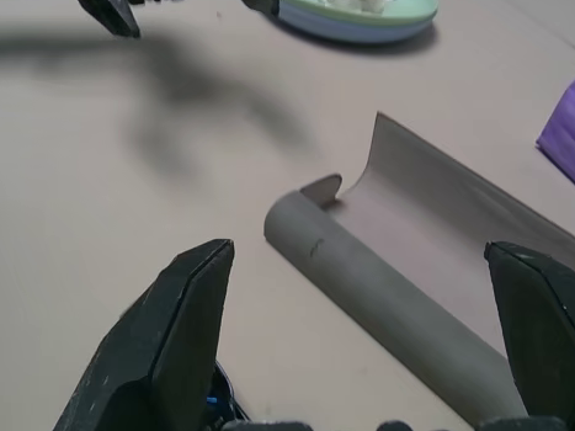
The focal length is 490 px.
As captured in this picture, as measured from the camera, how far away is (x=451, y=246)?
0.892ft

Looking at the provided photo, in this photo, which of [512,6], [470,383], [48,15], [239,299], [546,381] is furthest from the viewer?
[512,6]

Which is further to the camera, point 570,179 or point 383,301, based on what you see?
point 570,179

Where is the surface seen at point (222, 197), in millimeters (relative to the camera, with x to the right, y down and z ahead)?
(-37, -10, 278)

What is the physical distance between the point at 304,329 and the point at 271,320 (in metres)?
0.016

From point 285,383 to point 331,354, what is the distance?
0.085 feet

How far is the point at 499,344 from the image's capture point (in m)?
0.228

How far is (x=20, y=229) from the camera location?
24.1 centimetres

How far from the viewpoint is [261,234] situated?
262mm

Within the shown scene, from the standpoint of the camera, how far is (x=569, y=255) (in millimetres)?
224

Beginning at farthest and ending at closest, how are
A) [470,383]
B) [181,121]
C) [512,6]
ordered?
[512,6]
[181,121]
[470,383]

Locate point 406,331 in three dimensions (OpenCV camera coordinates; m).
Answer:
(0.053, 0.051, 0.212)

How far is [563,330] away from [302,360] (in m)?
0.140

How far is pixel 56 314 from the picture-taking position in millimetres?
211

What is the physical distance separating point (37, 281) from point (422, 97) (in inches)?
12.26

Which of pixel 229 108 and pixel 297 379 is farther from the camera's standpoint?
pixel 229 108

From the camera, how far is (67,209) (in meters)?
0.255

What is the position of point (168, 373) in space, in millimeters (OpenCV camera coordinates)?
(-20, 27, 82)

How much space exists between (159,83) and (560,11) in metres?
0.554

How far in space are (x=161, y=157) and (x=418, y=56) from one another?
0.279 m

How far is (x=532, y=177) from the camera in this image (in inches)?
13.25

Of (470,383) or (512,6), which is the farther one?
(512,6)

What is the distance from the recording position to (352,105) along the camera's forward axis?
372mm
